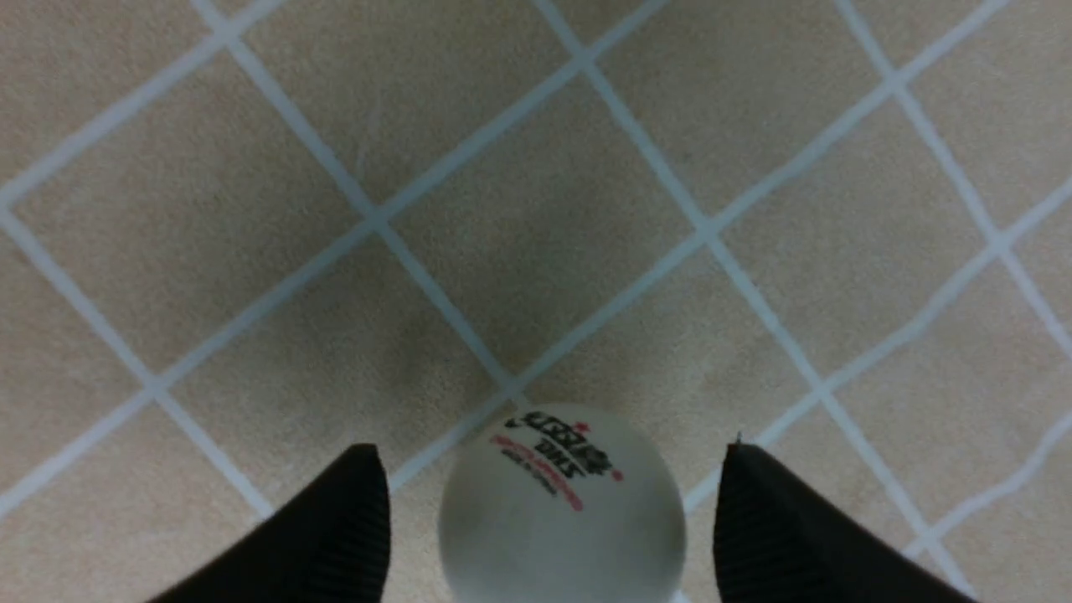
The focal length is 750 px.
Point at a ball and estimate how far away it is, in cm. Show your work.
Location: (559, 509)
Endpoints: (441, 503), (682, 503)
Span in pixels = 682 - 441 = 241 px
Actual span ≈ 3.7 cm
Distance from the camera = focal length · actual span / span in pixels = 750 · 3.7 / 241 = 11.5 cm
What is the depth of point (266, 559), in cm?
8.2
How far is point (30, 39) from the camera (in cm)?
12.5
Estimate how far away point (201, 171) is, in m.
0.13
